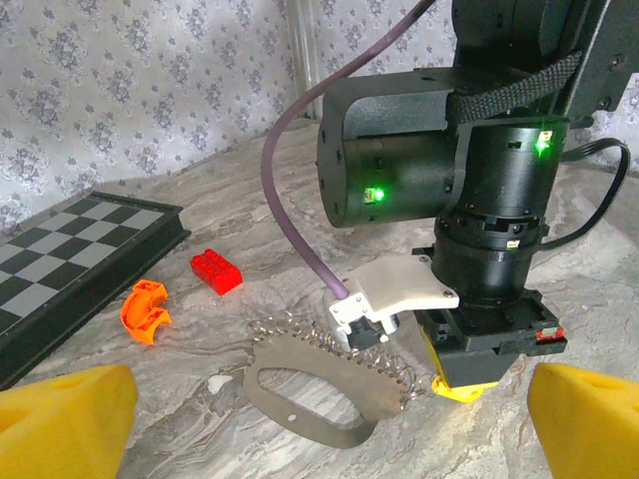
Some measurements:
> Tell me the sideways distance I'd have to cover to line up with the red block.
Left by 13.6 centimeters.
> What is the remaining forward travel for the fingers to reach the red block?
32.0 centimeters.
